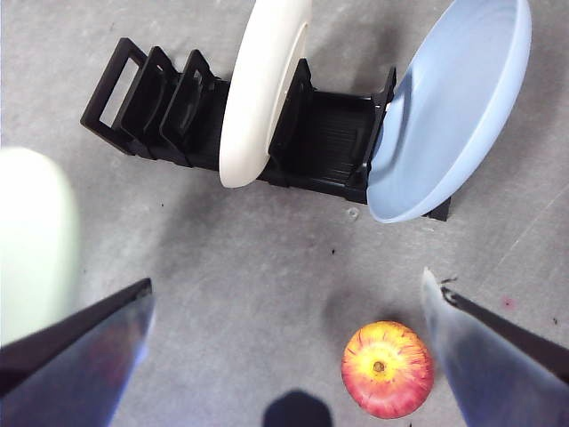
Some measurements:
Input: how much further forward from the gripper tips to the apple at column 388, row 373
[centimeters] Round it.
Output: 12
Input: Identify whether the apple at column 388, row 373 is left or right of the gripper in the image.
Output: right
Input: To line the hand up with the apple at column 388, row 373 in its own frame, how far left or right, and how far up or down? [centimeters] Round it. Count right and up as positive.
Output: [7, -15]
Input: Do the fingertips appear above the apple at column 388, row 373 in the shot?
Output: yes
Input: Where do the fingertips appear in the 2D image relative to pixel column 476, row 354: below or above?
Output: above
